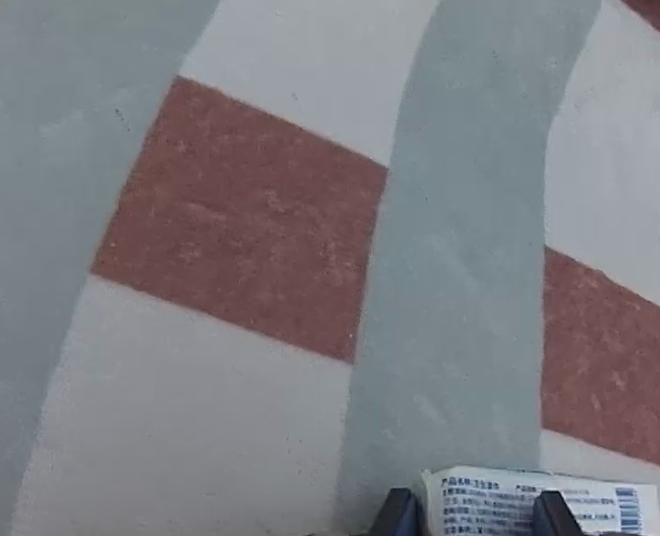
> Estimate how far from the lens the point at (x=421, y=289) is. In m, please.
about 0.197 m
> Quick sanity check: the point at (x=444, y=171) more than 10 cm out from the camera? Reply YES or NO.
YES
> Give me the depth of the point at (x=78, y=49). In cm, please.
about 18.0 cm
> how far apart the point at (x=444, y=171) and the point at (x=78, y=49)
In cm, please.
about 12.3 cm
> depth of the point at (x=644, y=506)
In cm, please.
about 15.9 cm
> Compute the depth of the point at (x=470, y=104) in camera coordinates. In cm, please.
about 23.9 cm
